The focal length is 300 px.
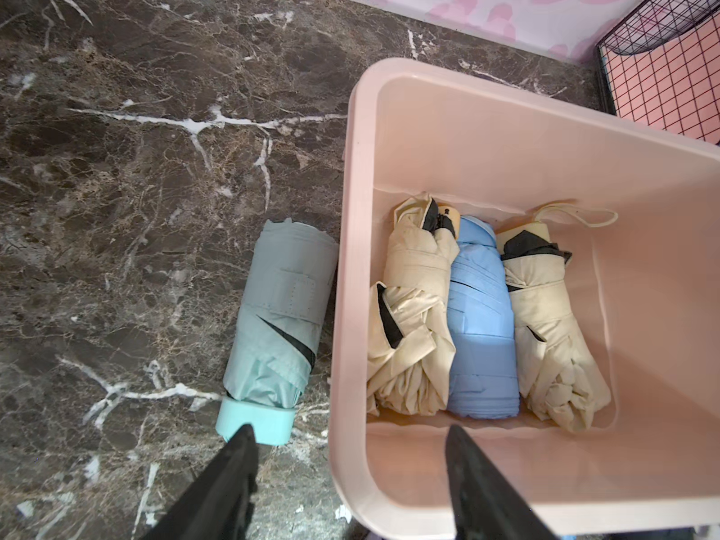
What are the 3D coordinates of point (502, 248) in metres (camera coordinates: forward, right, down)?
(0.294, 0.136, -0.020)

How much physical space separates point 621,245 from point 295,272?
293mm

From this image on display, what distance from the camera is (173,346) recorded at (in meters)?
0.24

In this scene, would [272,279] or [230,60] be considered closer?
[272,279]

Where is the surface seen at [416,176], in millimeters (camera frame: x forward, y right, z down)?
(243, 45, -70)

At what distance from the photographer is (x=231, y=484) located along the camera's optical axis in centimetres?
6.7

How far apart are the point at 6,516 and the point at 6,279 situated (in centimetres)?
15.1

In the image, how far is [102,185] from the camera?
24.9 centimetres

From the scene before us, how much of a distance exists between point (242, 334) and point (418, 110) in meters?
0.19

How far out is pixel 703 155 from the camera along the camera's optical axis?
21.3 centimetres

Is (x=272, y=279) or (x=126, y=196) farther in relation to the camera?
(x=126, y=196)

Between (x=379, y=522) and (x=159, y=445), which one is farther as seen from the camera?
(x=159, y=445)

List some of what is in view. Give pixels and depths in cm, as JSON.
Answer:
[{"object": "storage box", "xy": [352, 234], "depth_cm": 13.6}, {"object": "mint umbrella", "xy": [278, 322], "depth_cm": 22.4}]

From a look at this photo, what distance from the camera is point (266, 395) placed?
0.22 m

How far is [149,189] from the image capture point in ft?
0.85

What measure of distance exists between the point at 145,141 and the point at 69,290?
132 mm

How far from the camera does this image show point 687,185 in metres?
0.23

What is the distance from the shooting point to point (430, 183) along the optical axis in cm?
25.1
